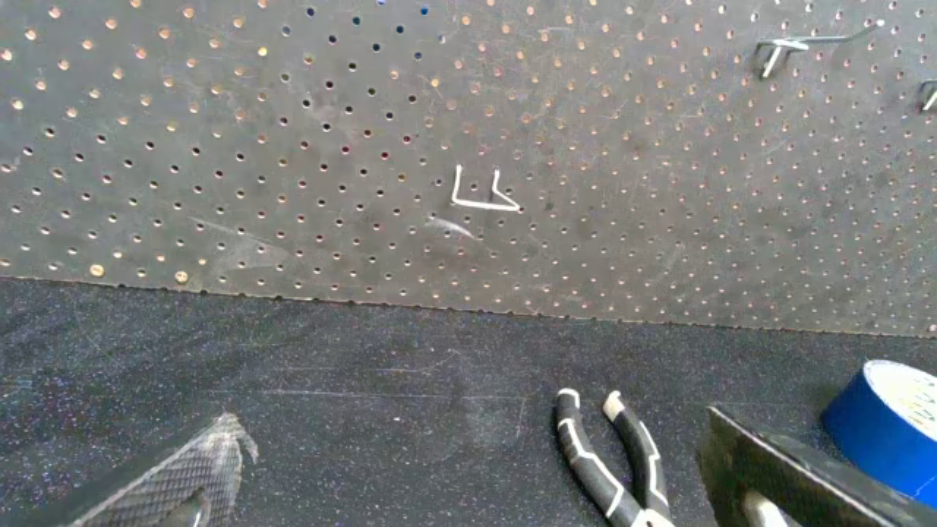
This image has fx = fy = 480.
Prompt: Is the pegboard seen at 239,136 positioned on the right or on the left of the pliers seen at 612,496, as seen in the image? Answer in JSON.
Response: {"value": "left"}

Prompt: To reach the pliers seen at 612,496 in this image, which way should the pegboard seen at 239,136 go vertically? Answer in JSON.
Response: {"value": "down"}

